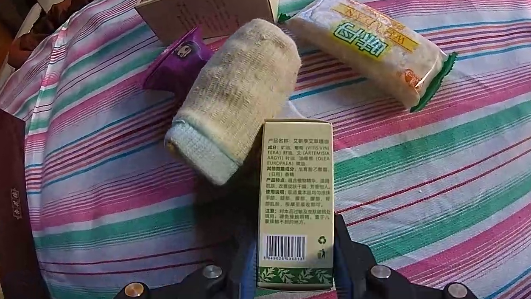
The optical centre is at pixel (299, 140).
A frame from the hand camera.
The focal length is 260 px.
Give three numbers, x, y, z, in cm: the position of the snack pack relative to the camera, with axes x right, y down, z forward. 4.2, -5.9, 13.5
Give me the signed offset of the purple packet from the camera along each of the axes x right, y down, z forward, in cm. -6.8, -5.1, 13.5
